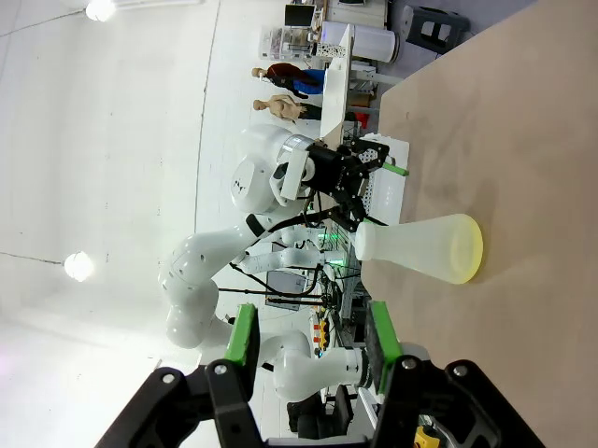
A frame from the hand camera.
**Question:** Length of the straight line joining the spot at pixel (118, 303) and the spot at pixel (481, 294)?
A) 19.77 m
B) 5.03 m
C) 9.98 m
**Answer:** B

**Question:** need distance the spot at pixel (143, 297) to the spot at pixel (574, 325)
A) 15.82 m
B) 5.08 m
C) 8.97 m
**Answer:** B

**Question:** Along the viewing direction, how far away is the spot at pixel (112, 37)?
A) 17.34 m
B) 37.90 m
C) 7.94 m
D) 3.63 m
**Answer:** D

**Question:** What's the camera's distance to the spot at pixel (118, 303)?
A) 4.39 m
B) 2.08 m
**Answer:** A

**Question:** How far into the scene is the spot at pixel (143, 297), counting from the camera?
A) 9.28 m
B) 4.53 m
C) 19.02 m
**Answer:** B

